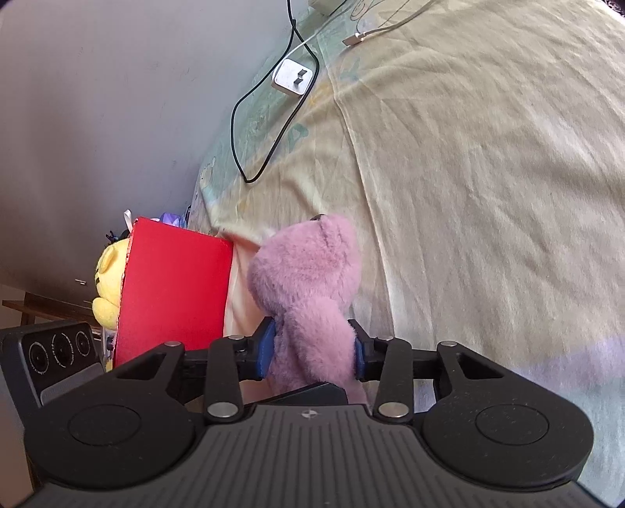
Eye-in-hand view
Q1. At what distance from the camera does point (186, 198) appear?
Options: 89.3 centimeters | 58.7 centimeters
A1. 89.3 centimeters

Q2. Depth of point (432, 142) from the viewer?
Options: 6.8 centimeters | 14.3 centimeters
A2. 14.3 centimeters

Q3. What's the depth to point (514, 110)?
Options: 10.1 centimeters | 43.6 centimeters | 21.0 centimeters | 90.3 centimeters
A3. 10.1 centimeters

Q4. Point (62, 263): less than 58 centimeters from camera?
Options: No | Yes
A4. No

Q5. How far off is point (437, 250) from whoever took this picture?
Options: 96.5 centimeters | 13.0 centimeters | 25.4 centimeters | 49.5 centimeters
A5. 13.0 centimeters

